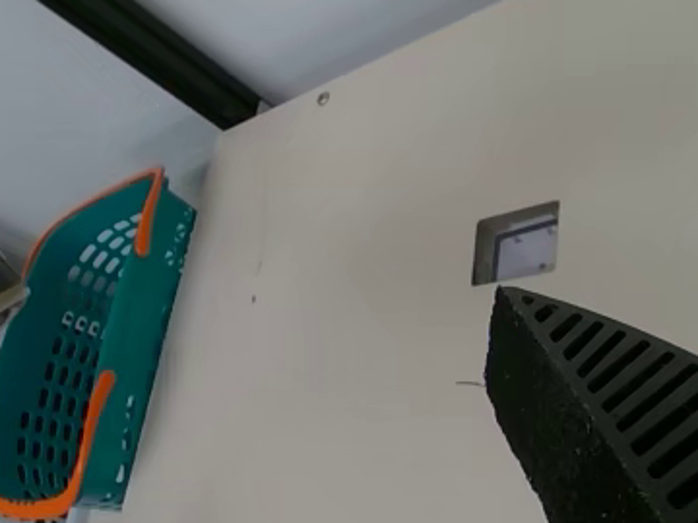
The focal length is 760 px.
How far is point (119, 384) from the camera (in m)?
0.722
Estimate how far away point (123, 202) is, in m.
0.899
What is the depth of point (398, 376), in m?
0.534
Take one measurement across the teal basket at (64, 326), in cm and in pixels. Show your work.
Real size ≈ 38.5 cm
Opposite edges: (34, 520), (119, 184)
Apparent size = sqrt((119 - 34)^2 + (520 - 184)^2) = 347 px
